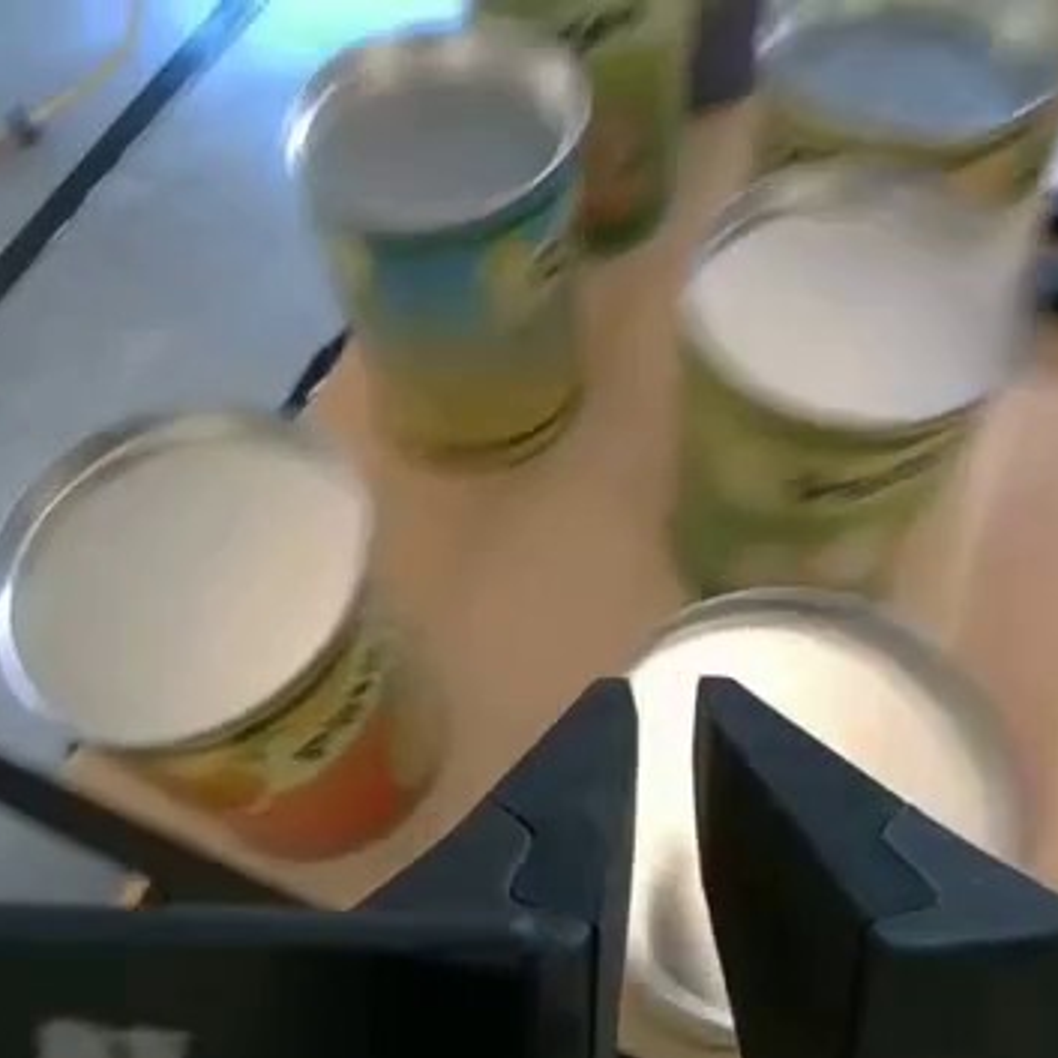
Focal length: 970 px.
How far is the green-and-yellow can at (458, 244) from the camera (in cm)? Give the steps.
Actual size ~ 5.8 cm
Opposite edges: (325, 244), (570, 244)
Size in pixels = 570 - 325 = 245 px
Depth = focal length * actual size / size in pixels = 970 * 5.8 / 245 = 23.0 cm
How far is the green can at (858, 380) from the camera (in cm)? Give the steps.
Actual size ~ 6.0 cm
Opposite edges: (682, 373), (993, 386)
Size in pixels = sqrt((993 - 682)**2 + (386 - 373)**2) = 311 px
Depth = focal length * actual size / size in pixels = 970 * 6.0 / 311 = 18.7 cm
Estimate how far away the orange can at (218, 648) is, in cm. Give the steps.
Actual size ~ 6.3 cm
Opposite edges: (143, 772), (334, 460)
Size in pixels = sqrt((334 - 143)**2 + (772 - 460)**2) = 366 px
Depth = focal length * actual size / size in pixels = 970 * 6.3 / 366 = 16.7 cm
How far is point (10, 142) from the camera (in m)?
1.87
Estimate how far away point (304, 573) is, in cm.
17.1
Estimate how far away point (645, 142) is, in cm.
30.1
